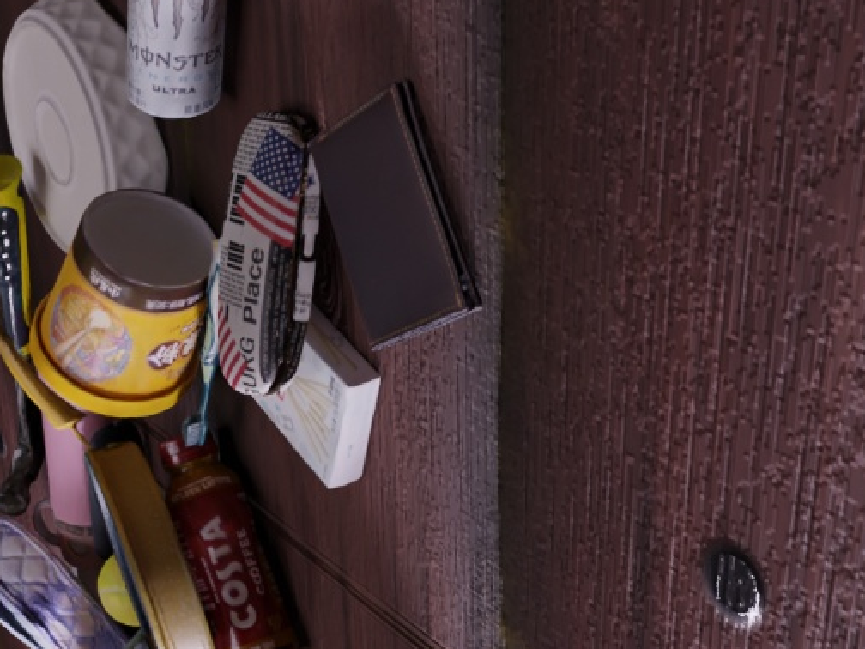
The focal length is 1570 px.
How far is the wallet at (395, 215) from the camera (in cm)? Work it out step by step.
Opposite edges: (353, 112), (428, 331)
Actual span parallel to the image plane ≈ 12.2 cm
Span in the image = √((428 − 353)² + (331 − 112)²) = 231 px
Depth = focal length × actual span ÷ span in the image = 1570 × 12.2 ÷ 231 = 82.9 cm
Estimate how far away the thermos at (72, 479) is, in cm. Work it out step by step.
Opposite edges: (69, 424), (79, 568)
Actual span parallel to the image plane ≈ 12.0 cm
Span in the image = √((79 − 69)² + (568 − 424)²) = 144 px
Depth = focal length × actual span ÷ span in the image = 1570 × 12.0 ÷ 144 = 130.8 cm
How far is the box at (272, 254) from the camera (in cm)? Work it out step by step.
Opposite edges: (282, 113), (252, 398)
Actual span parallel to the image plane ≈ 16.7 cm
Span in the image = √((282 − 252)² + (398 − 113)²) = 287 px
Depth = focal length × actual span ÷ span in the image = 1570 × 16.7 ÷ 287 = 91.4 cm
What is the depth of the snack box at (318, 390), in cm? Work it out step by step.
Opposite edges: (316, 315), (340, 488)
Actual span parallel to the image plane ≈ 10.8 cm
Span in the image = √((340 − 316)² + (488 − 315)²) = 175 px
Depth = focal length × actual span ÷ span in the image = 1570 × 10.8 ÷ 175 = 96.9 cm
